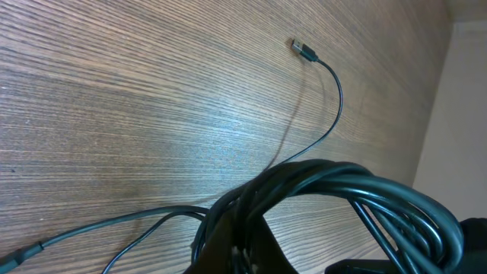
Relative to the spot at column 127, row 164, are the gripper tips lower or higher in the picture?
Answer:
lower
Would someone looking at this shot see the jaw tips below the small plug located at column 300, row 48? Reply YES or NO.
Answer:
YES
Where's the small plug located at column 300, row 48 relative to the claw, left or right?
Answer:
right
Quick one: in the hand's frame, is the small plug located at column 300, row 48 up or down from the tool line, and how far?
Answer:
4.0 cm up
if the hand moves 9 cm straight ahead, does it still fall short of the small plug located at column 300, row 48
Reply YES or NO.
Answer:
YES
